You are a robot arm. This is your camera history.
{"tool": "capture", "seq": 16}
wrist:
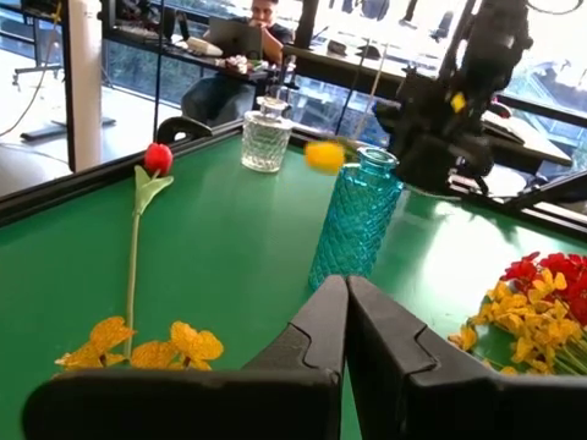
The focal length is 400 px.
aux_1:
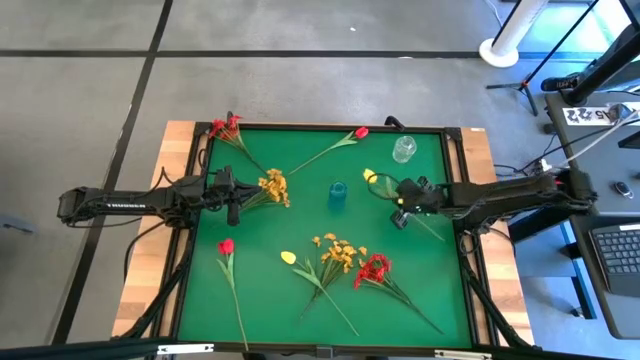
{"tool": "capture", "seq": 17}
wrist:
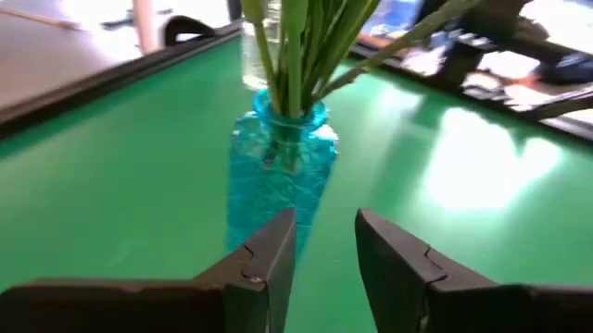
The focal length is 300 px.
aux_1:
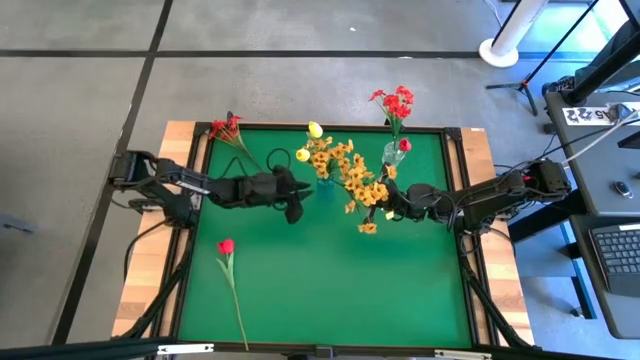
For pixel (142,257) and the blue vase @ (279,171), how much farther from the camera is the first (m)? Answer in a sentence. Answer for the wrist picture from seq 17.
It's 0.07 m deeper.
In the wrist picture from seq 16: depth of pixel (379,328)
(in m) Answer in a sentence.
The camera is 0.07 m from pixel (379,328).
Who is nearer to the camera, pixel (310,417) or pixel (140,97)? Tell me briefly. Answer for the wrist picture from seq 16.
Pixel (310,417), I think.
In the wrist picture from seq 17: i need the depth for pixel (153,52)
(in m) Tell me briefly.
Roughly 0.41 m.
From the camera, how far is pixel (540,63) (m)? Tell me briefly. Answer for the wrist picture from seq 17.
Depth: 0.47 m.
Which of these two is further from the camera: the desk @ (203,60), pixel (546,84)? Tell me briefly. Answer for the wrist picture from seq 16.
Pixel (546,84), I'd say.
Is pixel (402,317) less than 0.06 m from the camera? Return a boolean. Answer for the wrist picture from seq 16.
False
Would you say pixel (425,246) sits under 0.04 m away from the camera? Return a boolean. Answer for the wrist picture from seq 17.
False
